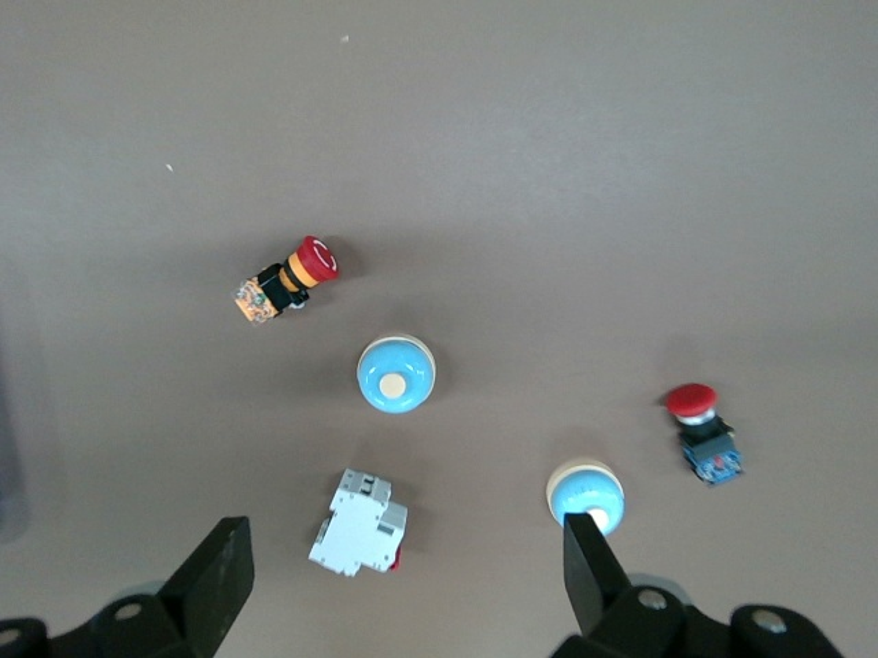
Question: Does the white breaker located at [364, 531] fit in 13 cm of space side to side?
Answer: Yes

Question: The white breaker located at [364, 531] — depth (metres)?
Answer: Approximately 0.441 m

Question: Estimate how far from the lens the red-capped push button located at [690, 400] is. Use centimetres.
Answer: Approximately 41.7 cm

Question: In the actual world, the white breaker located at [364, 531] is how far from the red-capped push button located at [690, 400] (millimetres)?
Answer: Approximately 285 mm

